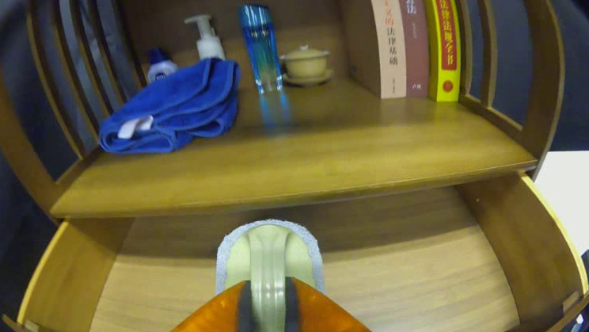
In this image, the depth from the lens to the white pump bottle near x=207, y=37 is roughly 39 centimetres.
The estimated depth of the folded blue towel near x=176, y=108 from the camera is 28 centimetres.
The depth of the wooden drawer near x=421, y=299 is 21 centimetres.
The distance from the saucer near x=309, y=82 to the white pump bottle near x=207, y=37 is 21 centimetres.
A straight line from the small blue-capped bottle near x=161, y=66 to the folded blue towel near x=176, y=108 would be 22 centimetres long.
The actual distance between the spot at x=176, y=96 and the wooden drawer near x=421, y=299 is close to 38 centimetres.
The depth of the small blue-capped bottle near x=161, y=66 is 41 centimetres.
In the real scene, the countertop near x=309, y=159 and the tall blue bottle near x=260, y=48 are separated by 29 centimetres, point to point.
